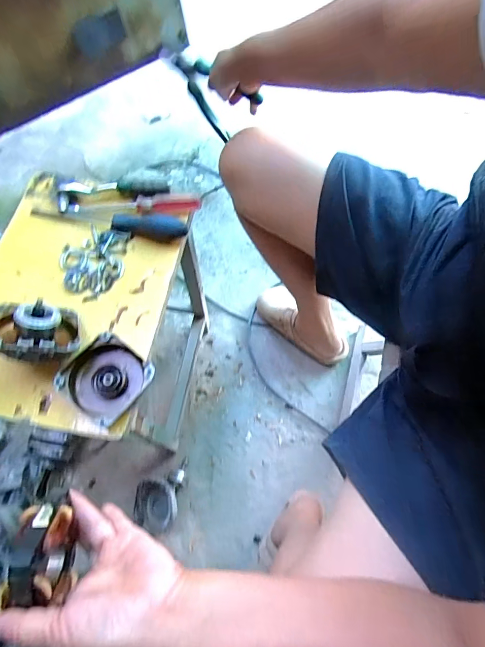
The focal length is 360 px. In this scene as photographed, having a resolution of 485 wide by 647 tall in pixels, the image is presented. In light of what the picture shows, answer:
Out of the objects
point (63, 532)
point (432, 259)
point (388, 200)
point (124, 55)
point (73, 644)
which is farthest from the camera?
point (124, 55)

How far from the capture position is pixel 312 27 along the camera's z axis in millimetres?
395

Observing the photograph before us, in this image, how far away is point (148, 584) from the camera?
0.254m

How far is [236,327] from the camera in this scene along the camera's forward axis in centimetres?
88.9

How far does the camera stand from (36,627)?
0.790 ft

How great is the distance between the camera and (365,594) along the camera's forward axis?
0.269 meters

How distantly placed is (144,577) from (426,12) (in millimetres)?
482

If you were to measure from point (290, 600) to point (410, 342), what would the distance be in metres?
0.259

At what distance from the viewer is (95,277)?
1.486 feet

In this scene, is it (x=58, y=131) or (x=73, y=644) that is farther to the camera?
(x=58, y=131)

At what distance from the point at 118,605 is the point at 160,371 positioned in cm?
61.9

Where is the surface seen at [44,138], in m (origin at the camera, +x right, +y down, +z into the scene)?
(-0.634, -0.591, 1.163)

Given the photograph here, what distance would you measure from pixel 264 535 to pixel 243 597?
1.614 feet

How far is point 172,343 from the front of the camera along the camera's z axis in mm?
887

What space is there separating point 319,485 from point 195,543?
0.896 feet

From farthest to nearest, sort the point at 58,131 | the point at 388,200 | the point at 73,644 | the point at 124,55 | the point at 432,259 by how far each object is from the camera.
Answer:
the point at 58,131 > the point at 124,55 > the point at 388,200 > the point at 432,259 > the point at 73,644

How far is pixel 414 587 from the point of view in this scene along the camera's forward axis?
28.7 cm

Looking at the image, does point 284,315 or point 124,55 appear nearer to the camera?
point 284,315

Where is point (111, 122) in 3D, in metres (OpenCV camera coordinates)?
(-0.424, -0.649, 1.173)

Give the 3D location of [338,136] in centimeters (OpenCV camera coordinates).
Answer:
(12.8, -25.0, 48.4)

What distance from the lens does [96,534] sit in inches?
12.46

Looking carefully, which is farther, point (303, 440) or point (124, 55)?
point (124, 55)

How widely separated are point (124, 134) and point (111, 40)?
306mm
